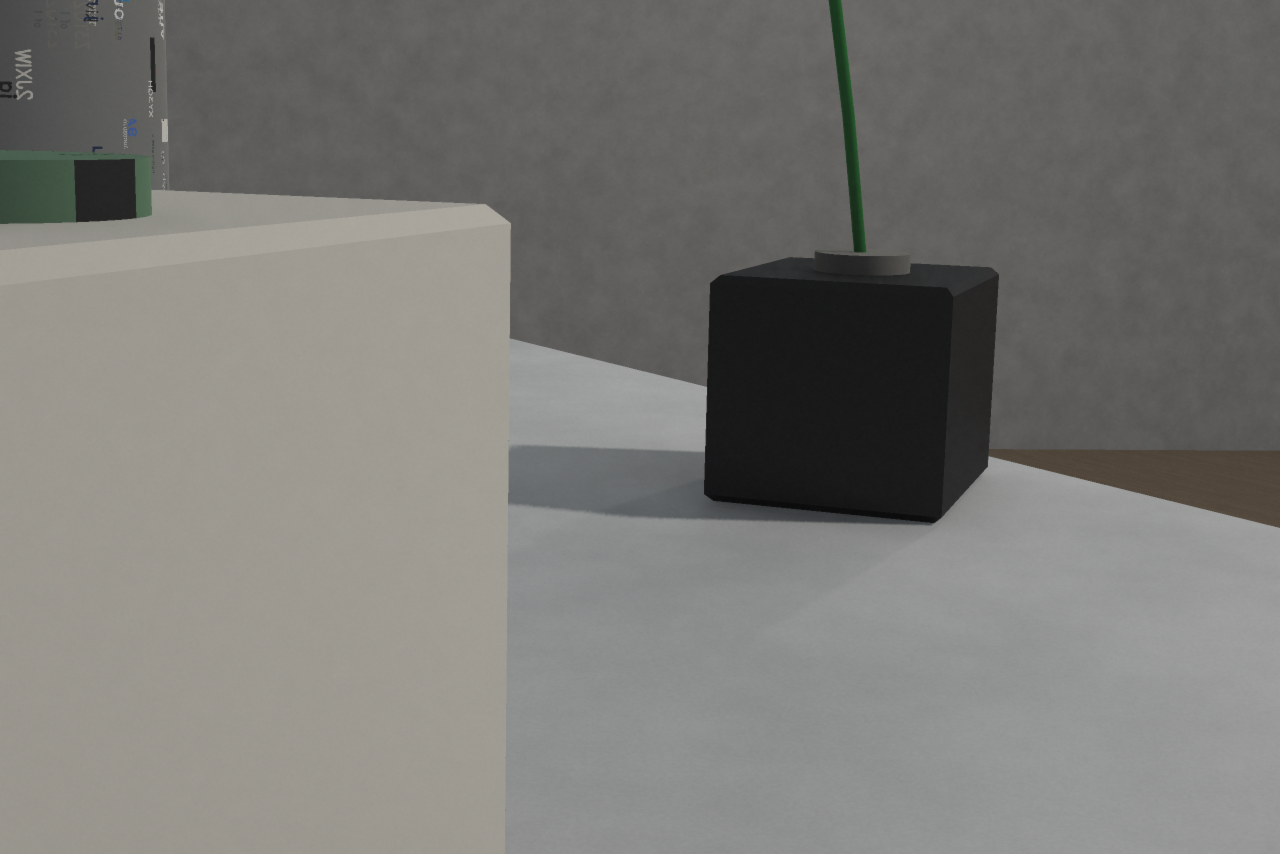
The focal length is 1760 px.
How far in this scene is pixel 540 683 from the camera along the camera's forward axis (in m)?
0.308

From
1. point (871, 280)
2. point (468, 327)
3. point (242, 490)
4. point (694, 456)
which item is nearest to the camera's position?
point (242, 490)

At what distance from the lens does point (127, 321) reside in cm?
12.5

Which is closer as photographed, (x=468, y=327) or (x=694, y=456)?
(x=468, y=327)

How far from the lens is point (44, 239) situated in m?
0.124

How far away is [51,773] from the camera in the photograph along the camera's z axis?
0.121 metres

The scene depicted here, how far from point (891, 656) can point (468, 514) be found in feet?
0.539

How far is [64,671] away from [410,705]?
2.15 inches

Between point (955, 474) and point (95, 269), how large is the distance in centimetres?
34.9

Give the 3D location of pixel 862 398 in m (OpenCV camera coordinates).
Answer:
(0.055, -0.007, 0.437)

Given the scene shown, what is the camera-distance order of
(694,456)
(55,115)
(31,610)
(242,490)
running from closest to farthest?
(31,610) → (242,490) → (55,115) → (694,456)

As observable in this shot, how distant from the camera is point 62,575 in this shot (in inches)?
4.74

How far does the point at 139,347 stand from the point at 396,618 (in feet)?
0.163

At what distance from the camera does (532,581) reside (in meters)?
0.375

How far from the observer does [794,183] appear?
4.075m

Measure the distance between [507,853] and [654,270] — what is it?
3868mm

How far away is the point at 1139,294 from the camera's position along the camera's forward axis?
4.195 meters

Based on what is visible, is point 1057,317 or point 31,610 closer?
point 31,610

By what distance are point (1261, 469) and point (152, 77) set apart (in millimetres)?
3892

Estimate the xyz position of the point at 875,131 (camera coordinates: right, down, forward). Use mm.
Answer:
(545, -684, 4070)

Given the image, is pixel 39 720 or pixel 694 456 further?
pixel 694 456

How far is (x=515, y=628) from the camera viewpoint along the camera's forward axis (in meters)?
0.341

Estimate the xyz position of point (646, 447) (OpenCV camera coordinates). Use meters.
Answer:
(0.002, 0.006, 0.528)
